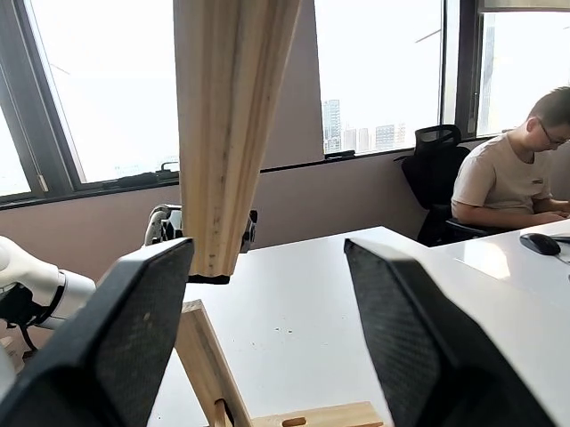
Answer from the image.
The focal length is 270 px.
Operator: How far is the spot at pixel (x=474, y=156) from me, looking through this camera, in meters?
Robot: around 1.187 meters
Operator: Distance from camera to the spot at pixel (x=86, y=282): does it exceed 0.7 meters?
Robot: no
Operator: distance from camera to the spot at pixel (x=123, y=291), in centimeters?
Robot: around 6.5 centimeters
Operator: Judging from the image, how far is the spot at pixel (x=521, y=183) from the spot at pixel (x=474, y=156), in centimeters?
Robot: around 23.4 centimeters
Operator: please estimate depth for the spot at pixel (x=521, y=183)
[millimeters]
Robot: around 1174 millimeters
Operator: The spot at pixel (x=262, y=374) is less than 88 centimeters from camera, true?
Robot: yes
